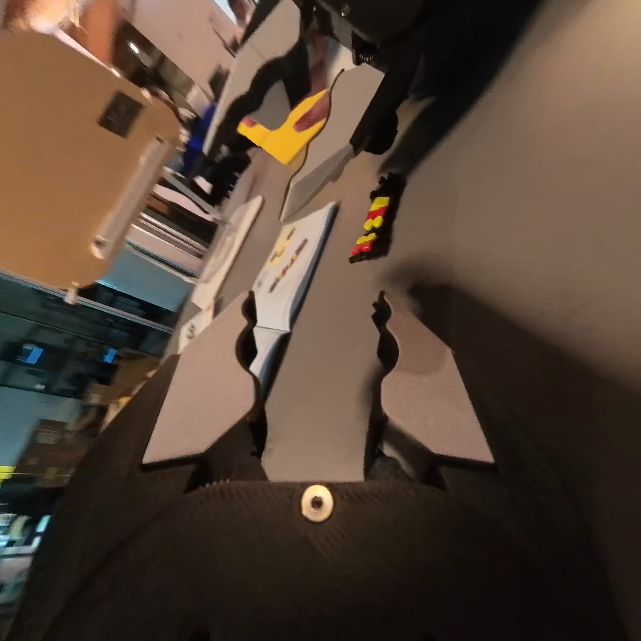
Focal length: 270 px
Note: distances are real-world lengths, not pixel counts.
The distance from pixel (x=608, y=322) to pixel (x=29, y=546) is 203.2 inches.
The Euclidean distance from pixel (x=111, y=125) to the grey table at (x=520, y=173) measures 21.8 inches.
In this image, the depth of the grey table at (x=520, y=173) is roughly 5.4 inches.
Seen from the camera, pixel (x=111, y=125) lies further off than pixel (x=284, y=99) by about 8.4 inches.
